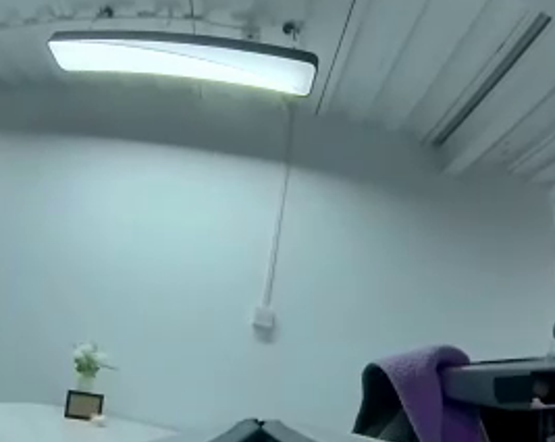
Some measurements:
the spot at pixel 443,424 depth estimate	21 centimeters
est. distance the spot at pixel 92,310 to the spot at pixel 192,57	124 centimeters
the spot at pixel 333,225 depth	164 centimeters
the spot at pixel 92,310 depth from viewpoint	132 centimeters
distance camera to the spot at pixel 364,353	140 centimeters
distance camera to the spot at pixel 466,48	136 centimeters
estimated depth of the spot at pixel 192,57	123 centimeters
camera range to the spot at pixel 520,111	134 centimeters
